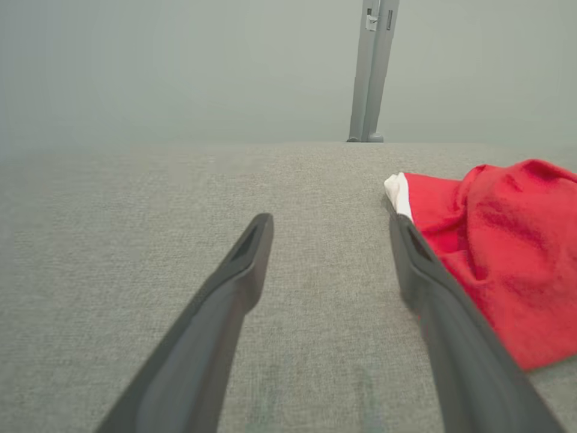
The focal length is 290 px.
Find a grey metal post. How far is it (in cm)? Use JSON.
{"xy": [379, 24], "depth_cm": 57.5}
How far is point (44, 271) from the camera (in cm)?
19.4
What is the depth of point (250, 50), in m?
0.564
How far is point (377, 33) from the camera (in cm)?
58.4
